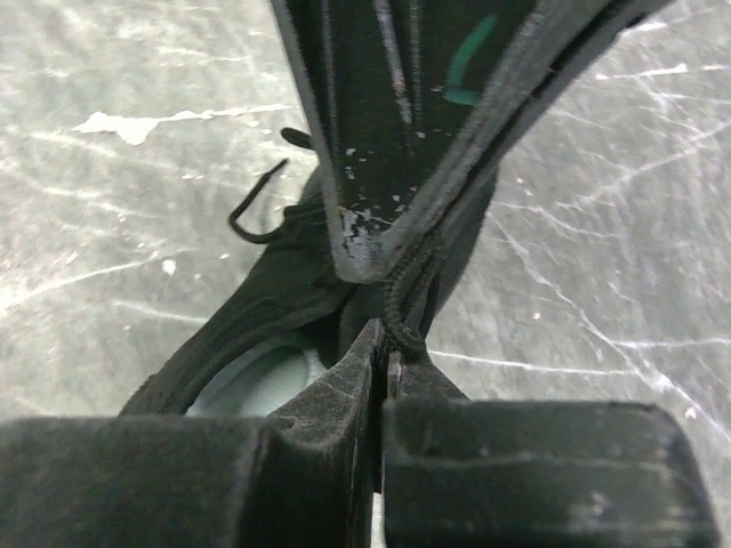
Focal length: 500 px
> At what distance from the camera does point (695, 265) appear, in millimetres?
The depth is 354 mm.
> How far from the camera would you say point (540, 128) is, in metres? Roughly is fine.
About 0.34 m.
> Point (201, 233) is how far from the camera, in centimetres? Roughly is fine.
Roughly 29 cm from the viewpoint.
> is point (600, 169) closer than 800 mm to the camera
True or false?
true
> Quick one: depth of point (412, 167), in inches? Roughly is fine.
Roughly 4 in from the viewpoint.
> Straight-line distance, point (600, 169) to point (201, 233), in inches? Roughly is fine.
Close to 11 in.
